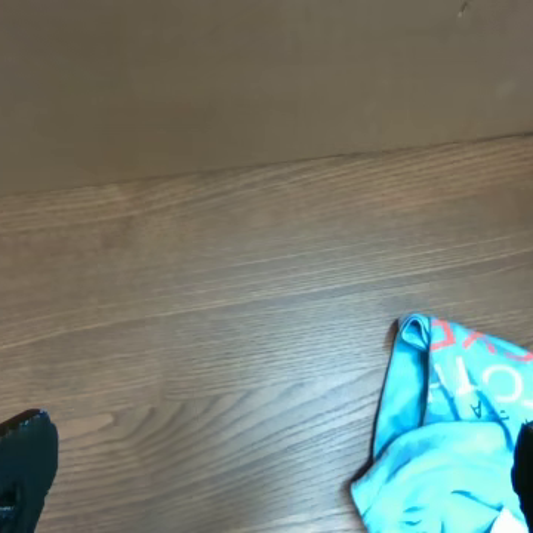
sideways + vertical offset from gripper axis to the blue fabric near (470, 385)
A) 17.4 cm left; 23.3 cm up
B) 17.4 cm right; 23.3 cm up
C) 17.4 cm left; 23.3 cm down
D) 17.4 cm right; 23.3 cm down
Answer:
D
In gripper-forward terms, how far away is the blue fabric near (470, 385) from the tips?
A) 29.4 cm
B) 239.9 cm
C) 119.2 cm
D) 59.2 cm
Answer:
A
